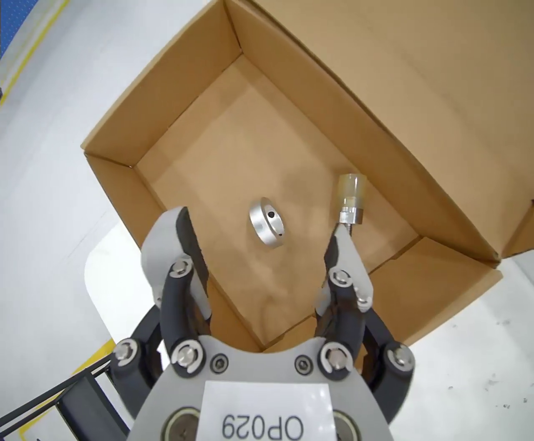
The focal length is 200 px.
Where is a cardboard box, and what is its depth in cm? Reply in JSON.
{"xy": [271, 98], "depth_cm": 22.3}
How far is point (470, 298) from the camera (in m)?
0.120
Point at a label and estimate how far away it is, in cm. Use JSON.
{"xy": [236, 411], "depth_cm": 4.8}
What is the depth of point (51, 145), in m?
1.262
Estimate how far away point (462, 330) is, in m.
0.174
